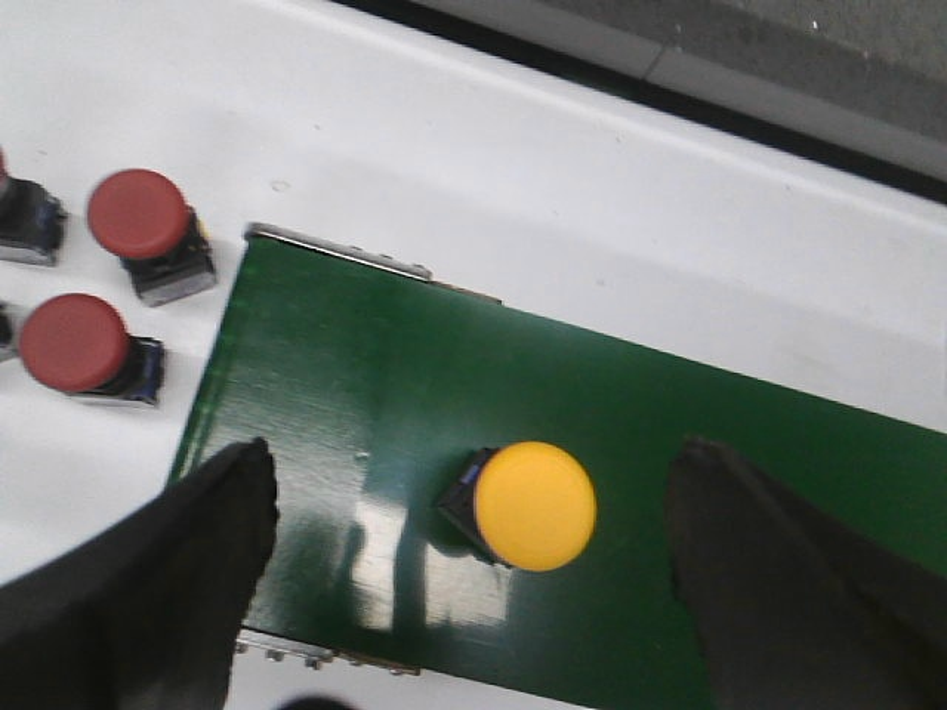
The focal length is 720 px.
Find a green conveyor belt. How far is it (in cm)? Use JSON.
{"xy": [373, 376], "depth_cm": 29.6}
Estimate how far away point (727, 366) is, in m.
0.40
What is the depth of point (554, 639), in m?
0.28
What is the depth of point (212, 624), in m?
0.09
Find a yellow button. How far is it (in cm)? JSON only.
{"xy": [534, 496], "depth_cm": 20.6}
